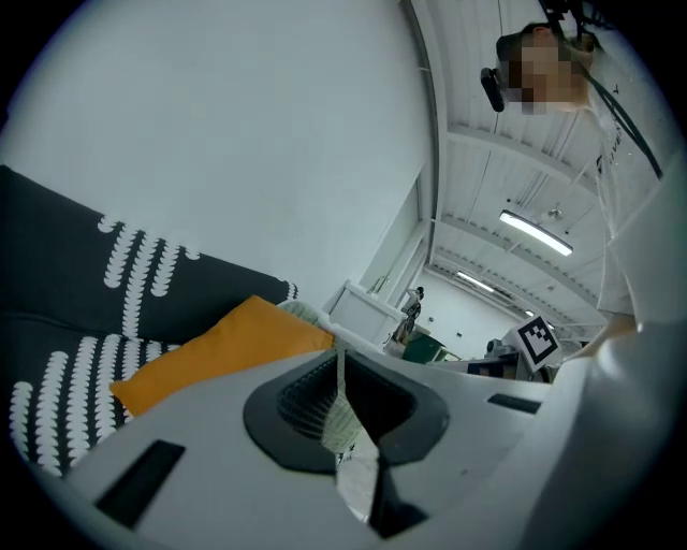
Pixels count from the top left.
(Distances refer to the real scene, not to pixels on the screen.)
Question: need distance the spot at pixel (x=462, y=157) to the spot at pixel (x=423, y=358)
Roughly is fine.
Answer: About 2.7 m.

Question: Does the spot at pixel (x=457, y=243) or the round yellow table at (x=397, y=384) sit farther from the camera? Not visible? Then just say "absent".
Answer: absent

Question: What's the z-distance of the spot at pixel (x=258, y=258) from the camera? Roughly is fine.
Answer: It's about 0.6 m away.

